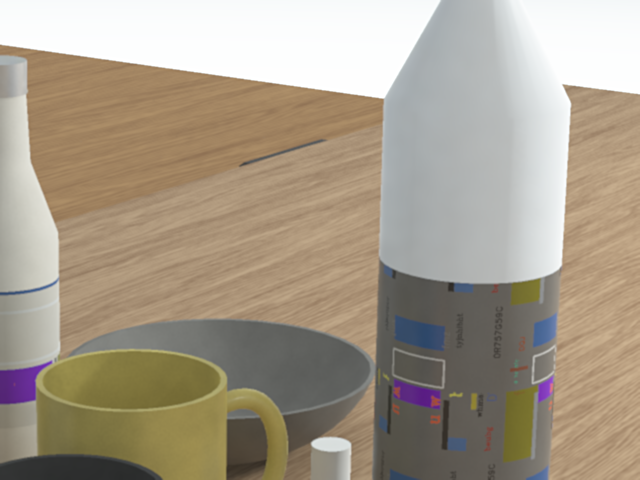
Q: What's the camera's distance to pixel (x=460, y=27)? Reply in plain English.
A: Roughly 890 millimeters.
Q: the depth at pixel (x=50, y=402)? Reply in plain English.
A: Approximately 891 millimeters.
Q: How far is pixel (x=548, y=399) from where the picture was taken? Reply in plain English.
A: Approximately 938 millimeters.
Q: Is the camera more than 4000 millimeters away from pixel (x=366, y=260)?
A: No.
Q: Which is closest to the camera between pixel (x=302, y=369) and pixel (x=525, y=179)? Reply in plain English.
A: Closer: pixel (x=525, y=179)
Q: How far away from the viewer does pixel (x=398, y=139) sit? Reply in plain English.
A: I'd estimate 902 millimeters.
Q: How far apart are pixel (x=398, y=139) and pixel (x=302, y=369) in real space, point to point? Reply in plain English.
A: Close to 306 millimeters.
